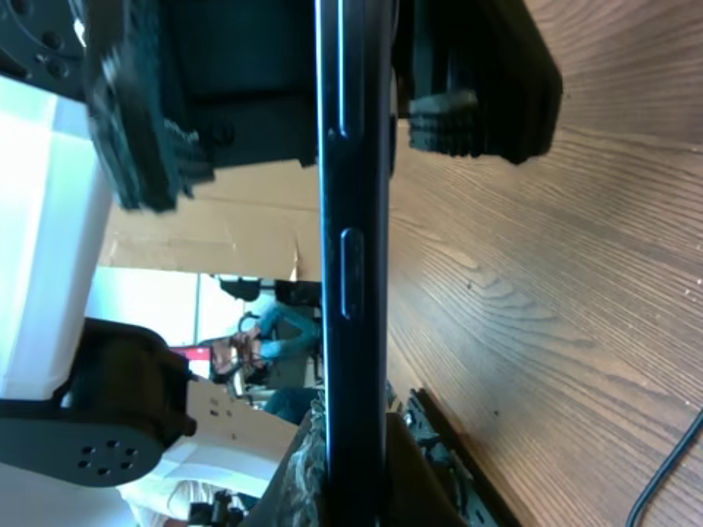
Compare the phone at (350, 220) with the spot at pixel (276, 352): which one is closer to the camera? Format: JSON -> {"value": "phone at (350, 220)"}
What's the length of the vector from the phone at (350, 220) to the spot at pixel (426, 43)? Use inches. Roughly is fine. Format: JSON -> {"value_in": 3}
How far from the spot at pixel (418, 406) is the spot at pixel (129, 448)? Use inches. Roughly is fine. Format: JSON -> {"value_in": 16}
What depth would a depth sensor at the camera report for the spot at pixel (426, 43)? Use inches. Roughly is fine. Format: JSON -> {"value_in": 5}
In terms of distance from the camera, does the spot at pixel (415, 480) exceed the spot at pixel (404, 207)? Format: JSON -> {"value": false}
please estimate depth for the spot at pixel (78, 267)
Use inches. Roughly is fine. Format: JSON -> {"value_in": 10}
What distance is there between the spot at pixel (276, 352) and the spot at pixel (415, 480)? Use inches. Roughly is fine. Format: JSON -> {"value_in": 142}
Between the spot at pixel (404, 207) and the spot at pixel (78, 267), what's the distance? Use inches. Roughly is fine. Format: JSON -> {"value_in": 22}
